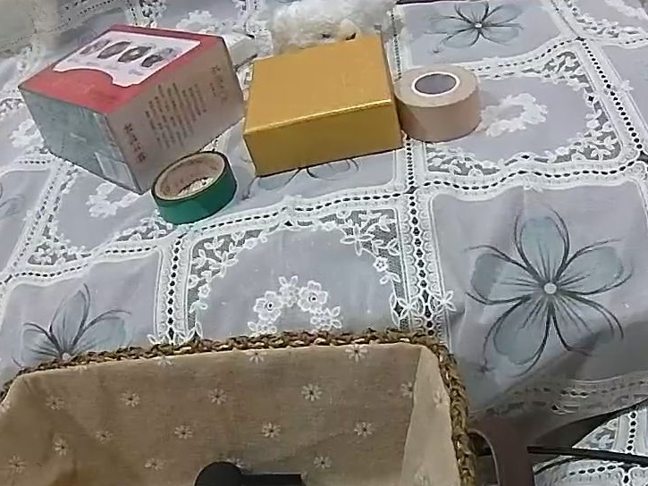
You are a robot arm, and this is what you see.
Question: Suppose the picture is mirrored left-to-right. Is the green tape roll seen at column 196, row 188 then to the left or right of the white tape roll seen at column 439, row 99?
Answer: right

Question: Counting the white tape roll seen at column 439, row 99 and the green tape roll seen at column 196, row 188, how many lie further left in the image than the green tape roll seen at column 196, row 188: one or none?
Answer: none

